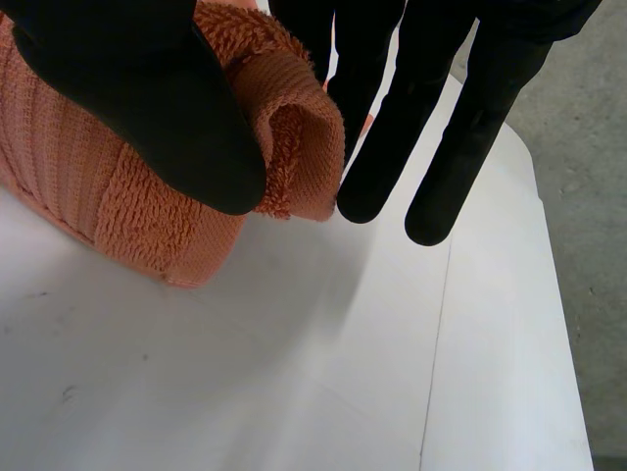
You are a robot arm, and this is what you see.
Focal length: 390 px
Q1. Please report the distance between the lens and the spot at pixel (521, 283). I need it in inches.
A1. 12.2 inches.

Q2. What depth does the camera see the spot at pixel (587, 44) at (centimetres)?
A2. 49.6 centimetres.

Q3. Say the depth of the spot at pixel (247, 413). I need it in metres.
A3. 0.141 metres.

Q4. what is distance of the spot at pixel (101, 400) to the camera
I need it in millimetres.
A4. 120 millimetres.

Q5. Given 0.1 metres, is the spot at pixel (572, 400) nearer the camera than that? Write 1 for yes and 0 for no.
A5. 0

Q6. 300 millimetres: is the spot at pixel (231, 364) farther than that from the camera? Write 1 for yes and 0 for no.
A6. 0

